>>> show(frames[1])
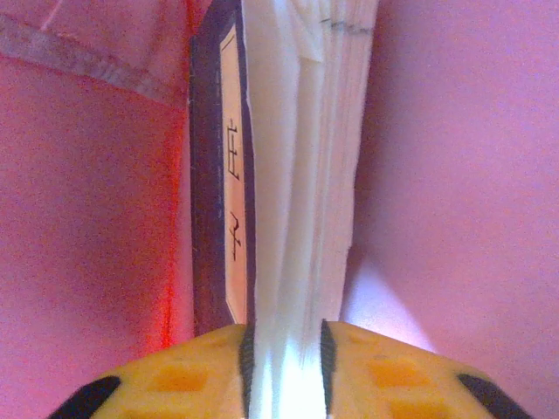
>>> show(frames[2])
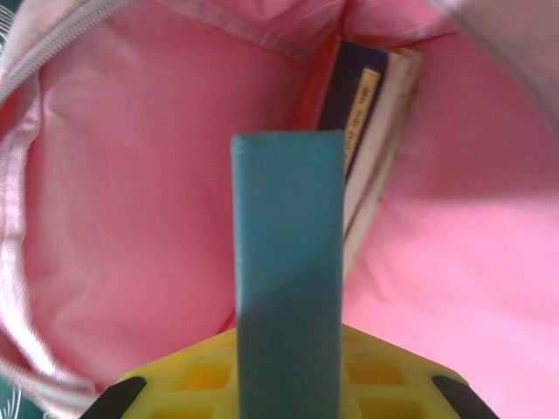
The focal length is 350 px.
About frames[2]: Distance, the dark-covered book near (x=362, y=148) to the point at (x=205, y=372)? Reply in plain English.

Estimated: 19.9 centimeters.

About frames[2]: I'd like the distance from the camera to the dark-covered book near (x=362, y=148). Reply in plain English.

About 23.9 centimeters.

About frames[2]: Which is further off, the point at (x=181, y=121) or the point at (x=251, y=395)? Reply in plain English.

The more distant is the point at (x=181, y=121).

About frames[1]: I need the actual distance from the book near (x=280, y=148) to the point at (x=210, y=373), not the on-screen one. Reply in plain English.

They're about 5.4 centimeters apart.

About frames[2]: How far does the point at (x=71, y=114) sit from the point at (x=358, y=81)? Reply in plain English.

~18.5 centimeters

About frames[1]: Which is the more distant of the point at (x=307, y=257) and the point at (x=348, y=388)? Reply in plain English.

Looks like the point at (x=307, y=257).

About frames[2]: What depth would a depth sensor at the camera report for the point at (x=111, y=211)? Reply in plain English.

It's about 19.5 centimeters away.

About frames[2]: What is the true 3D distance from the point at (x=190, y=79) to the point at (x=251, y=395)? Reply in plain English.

20.6 centimeters

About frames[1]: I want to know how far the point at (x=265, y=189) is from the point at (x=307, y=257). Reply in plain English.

About 2.1 centimeters apart.

